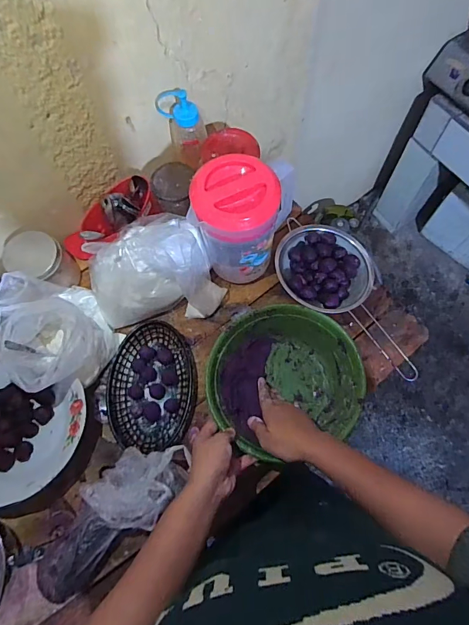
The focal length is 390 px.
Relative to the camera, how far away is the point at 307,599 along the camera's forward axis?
26.3 centimetres

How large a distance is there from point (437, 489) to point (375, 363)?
0.951 meters

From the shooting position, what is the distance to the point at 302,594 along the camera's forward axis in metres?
0.269

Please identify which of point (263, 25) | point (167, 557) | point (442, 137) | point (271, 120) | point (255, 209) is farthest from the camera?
point (442, 137)

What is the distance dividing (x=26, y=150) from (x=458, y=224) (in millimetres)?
1501

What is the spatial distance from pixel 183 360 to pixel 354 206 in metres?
1.323

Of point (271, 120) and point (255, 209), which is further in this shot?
point (271, 120)

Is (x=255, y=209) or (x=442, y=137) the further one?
(x=442, y=137)

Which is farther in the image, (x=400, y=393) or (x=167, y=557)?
(x=400, y=393)

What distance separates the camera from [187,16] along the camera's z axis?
0.588 m

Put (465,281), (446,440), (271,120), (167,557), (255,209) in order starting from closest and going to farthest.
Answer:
(167,557), (255,209), (271,120), (446,440), (465,281)

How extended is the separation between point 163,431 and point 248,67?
69.2 centimetres

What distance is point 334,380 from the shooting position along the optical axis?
26.43 inches

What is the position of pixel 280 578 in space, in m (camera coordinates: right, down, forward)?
(0.034, 0.193, 0.292)

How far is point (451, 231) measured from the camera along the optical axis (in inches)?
60.88

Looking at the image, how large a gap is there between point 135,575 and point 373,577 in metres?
0.277

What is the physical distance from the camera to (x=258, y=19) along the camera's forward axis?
2.155 feet

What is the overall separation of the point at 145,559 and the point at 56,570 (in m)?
0.191

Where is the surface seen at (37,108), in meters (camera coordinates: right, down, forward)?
(-0.280, -0.293, 0.570)

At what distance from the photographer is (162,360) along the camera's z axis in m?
0.703

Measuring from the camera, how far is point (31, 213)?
0.717 m

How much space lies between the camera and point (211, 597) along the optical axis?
291 millimetres

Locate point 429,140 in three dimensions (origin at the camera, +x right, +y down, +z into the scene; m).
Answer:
(0.647, -0.572, 1.230)
